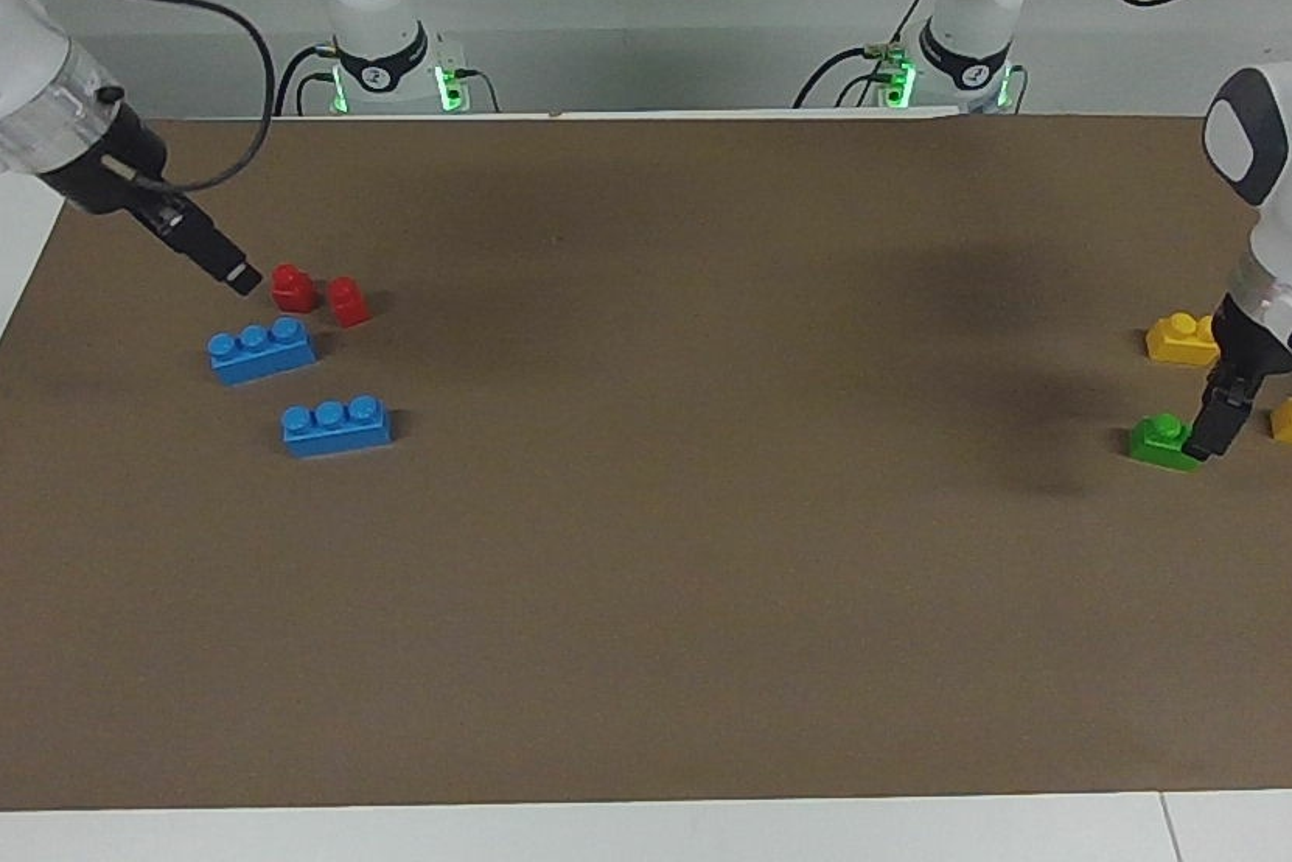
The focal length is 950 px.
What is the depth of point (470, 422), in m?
0.983
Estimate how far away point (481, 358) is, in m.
1.026
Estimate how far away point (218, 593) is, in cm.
87.8
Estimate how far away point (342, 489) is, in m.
0.938
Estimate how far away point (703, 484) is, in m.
0.946
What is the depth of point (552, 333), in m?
1.044
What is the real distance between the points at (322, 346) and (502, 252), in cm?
22.3
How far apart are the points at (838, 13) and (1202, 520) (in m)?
1.270
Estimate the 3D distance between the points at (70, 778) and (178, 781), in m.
0.088
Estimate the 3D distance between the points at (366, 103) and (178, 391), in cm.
50.2
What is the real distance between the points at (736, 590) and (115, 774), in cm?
54.1
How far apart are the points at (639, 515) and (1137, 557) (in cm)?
47.5
